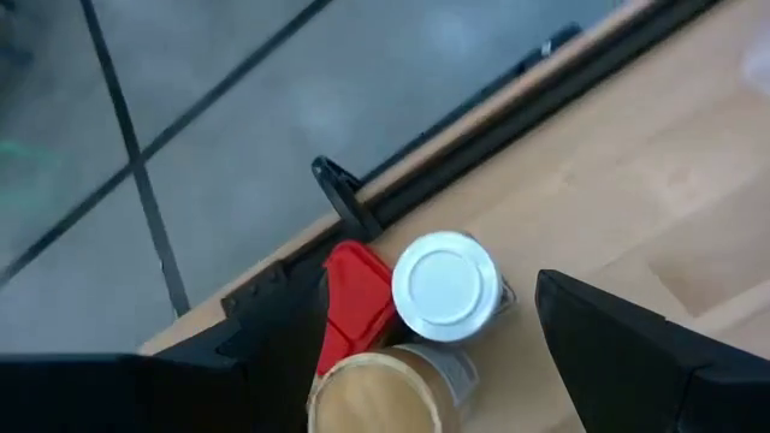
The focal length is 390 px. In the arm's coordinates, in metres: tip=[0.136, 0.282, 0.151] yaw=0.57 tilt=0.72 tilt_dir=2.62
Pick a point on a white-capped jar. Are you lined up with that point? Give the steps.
White-capped jar: pixel (446, 286)
Spot straight below the gripper: (461, 300)
Error right in the image ≈ -0.006 m
Error up in the image ≈ 0.006 m
Image right, in the arm's axes = (cos(yaw), sin(yaw)) = (cos(0.57), sin(0.57)) = (0.842, 0.540)
Image up, in the arm's axes = (-sin(yaw), cos(yaw)) = (-0.540, 0.842)
Move = error right × image right + error up × image up = -0.006 × (0.842, 0.540) + 0.006 × (-0.540, 0.842) = (-0.008, 0.002) m
New position = tip + move = (0.136, 0.282) + (-0.008, 0.002) = (0.128, 0.284) m
Length of the move = √((-0.008)² + 0.002²) = 0.008 m
Lined up (within 0.02 m)? 0.008 < 0.02, so yes
